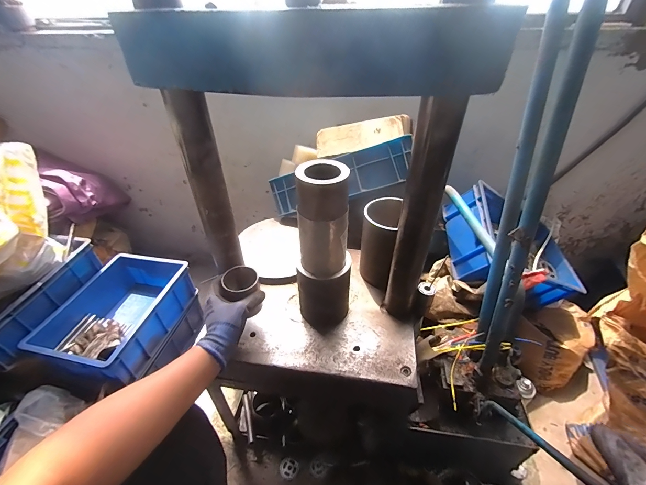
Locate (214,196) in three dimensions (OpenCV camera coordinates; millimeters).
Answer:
(-206, -87, 569)

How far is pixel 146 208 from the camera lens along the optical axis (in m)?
1.350

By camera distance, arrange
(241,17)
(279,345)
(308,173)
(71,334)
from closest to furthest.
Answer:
(241,17) → (308,173) → (279,345) → (71,334)

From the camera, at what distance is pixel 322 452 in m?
0.821

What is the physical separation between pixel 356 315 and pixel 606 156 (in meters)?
1.000

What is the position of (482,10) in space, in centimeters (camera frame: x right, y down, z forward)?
(16.8, -24.4, 31.6)

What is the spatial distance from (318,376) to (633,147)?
1201mm

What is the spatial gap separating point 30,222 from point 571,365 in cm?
161.5

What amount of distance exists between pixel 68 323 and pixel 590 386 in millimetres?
1672

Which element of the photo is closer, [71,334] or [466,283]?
[466,283]

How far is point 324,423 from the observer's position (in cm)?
83.4

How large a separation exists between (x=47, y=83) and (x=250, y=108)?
2.359ft

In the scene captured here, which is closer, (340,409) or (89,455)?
(89,455)

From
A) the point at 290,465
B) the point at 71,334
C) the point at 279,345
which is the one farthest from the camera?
the point at 71,334

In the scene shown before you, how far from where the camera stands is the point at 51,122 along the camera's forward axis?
1.148m

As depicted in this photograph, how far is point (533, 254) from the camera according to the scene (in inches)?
37.54

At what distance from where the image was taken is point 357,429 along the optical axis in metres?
0.793

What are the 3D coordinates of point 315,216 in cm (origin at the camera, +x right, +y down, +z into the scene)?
(-1.2, -4.3, 49.0)

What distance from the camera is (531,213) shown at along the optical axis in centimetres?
46.6

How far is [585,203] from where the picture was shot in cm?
108.9

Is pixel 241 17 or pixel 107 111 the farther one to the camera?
pixel 107 111

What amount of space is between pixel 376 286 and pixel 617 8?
1029mm

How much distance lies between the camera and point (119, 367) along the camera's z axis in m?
0.808
